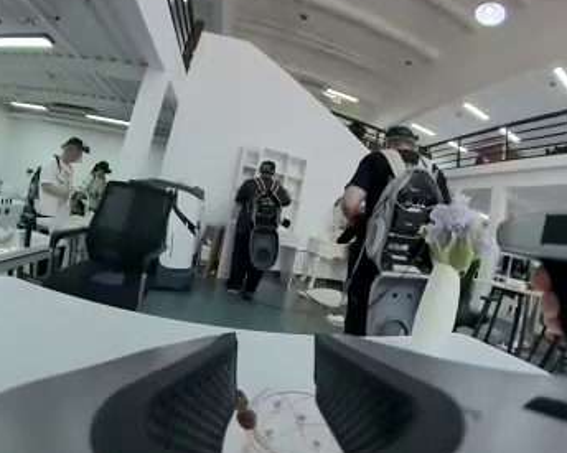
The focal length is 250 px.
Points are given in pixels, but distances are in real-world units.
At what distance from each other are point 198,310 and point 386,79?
913.9cm

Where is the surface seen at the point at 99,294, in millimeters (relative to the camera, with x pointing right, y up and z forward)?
(-908, -348, 1055)

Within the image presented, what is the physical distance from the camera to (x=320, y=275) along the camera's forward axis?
432.7 cm

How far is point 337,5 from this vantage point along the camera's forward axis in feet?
16.073

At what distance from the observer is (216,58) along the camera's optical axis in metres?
3.578

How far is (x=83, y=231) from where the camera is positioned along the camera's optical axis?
130.3 cm

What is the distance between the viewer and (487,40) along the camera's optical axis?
4.294 m

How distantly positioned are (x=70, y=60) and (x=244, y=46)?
2.872 m

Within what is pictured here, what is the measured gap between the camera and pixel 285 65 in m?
7.950

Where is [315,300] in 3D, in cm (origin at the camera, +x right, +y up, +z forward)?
(22.5, -52.2, 171.1)

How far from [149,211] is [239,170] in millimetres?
2361

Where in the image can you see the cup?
(287, 437)

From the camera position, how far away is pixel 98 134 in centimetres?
531.5

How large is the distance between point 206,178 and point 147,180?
4.448ft

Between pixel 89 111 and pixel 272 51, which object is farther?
pixel 272 51

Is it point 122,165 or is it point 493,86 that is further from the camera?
point 493,86

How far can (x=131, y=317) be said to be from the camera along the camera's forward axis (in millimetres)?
422

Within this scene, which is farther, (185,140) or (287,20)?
(287,20)
